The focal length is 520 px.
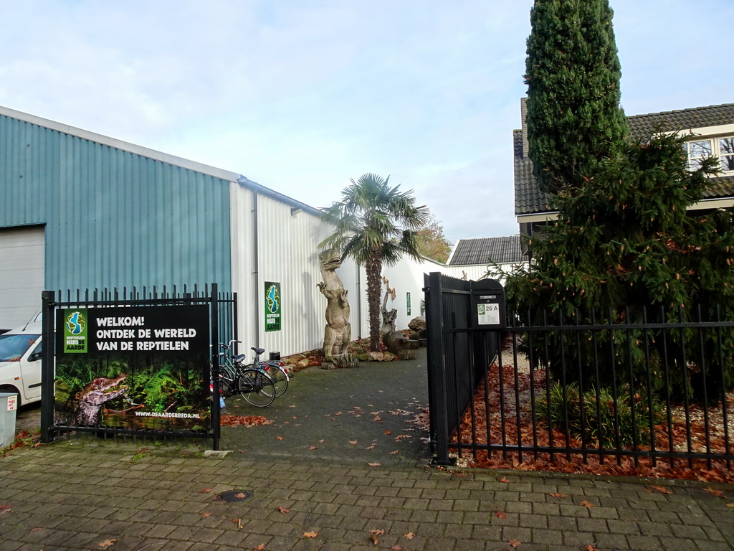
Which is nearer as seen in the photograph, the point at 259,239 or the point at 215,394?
the point at 215,394

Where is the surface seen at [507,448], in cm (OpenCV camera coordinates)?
(132, 163, 488)

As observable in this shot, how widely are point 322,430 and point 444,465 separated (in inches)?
91.8

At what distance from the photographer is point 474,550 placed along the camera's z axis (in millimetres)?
3416

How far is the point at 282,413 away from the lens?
8.09 meters

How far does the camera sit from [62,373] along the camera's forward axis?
6539mm

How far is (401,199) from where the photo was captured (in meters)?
16.0

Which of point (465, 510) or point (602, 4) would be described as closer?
point (465, 510)

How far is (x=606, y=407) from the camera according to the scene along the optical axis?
17.6 feet

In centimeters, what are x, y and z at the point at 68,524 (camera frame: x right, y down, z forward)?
(-235, 196, 407)

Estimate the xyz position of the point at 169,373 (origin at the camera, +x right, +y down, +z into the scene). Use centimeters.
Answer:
(-236, 117, 618)

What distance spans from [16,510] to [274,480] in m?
2.16

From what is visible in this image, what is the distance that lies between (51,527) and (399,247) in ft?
42.7

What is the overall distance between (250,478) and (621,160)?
19.6 feet

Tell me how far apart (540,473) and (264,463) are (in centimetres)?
280

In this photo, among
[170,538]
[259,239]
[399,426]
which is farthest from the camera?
[259,239]

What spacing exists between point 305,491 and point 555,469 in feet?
7.56

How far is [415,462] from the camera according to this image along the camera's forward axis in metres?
5.26

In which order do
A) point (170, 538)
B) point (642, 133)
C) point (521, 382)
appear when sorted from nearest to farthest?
point (170, 538)
point (521, 382)
point (642, 133)

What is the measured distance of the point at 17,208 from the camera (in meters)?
13.9

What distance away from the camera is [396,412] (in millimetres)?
7926

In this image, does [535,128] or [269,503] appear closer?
[269,503]

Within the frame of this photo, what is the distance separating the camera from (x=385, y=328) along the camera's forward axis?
18.0 m
